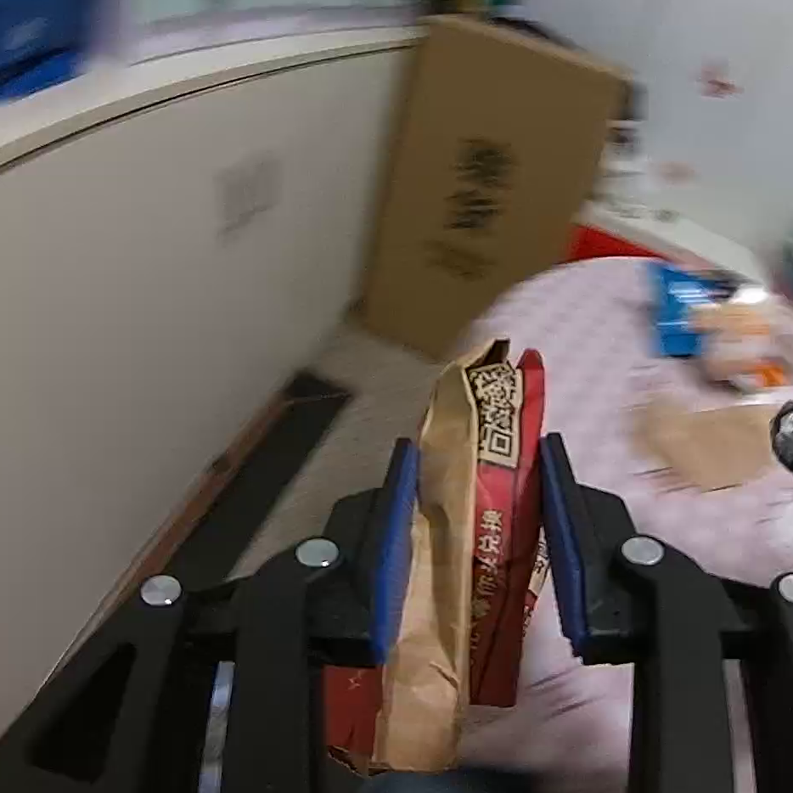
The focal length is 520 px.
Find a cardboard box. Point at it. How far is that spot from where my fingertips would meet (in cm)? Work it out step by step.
Where the fingertips would meet: pixel (473, 457), depth ≈ 13.1 cm
Cardboard box: pixel (501, 135), depth ≈ 103.5 cm
Ahead = object depth - fingertip depth = 103.5 - 13.1 = 90.4 cm
Right of the fingertips ≈ 5.6 cm
Down from the fingertips ≈ -41.8 cm
Total distance = √(ahead² + right² + down²) = √(90.4² + 5.6² + (-41.8)²) = 99.8 cm
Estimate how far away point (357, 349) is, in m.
1.337
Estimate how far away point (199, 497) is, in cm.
85.7
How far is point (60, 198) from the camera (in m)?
0.371
